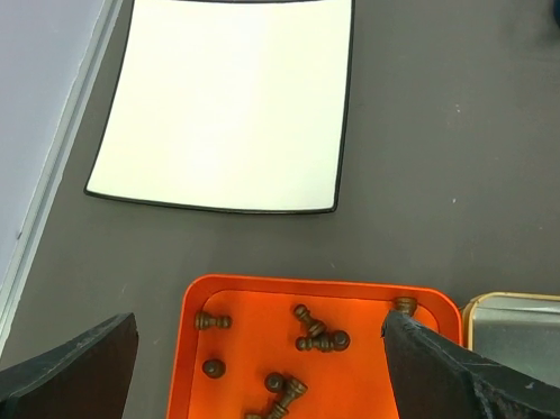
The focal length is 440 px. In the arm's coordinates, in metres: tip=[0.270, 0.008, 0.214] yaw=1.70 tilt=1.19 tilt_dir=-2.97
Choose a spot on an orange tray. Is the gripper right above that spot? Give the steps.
Orange tray: at (345, 413)
Spot straight below the gripper: (288, 373)
Offset right in the picture ~ 0.042 m
Offset up in the picture ~ -0.029 m
Picture right, in the arm's axes = (cos(yaw), sin(yaw)) = (cos(1.70), sin(1.70)) = (-0.129, 0.992)
Picture up, in the arm's axes = (-sin(yaw), cos(yaw)) = (-0.992, -0.129)
Move = offset right * picture right + offset up * picture up = 0.042 * (-0.129, 0.992) + (-0.029) * (-0.992, -0.129) = (0.023, 0.045) m
Goal = tip + move = (0.270, 0.008) + (0.023, 0.045) = (0.293, 0.053) m
Length of the move = sqrt(0.023**2 + 0.045**2) = 0.051 m
Lined up (within 0.02 m)? 0.051 >= 0.02, so no
